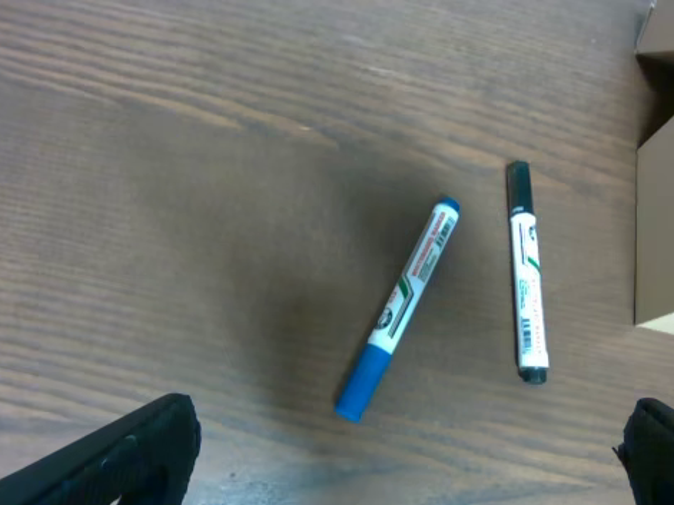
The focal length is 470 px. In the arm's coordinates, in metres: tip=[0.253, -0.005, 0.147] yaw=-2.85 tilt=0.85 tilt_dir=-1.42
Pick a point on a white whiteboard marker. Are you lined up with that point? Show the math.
White whiteboard marker: at (409, 286)
Spot straight below the gripper: (354, 437)
Offset right in the image ≈ 0.026 m
Offset up in the image ≈ 0.079 m
Image right, in the arm's axes = (cos(yaw), sin(yaw)) = (cos(-2.85), sin(-2.85)) = (-0.958, -0.287)
Image up, in the arm's axes = (-sin(yaw), cos(yaw)) = (0.287, -0.958)
Move = offset right * image right + offset up * image up = 0.026 * (-0.958, -0.287) + 0.079 * (0.287, -0.958) = (-0.002, -0.083) m
Goal = tip + move = (0.253, -0.005) + (-0.002, -0.083) = (0.251, -0.088) m
Distance to move = sqrt((-0.002)^2 + (-0.083)^2) = 0.083 m
Lined up (within 0.02 m)? 0.083 >= 0.02, so no
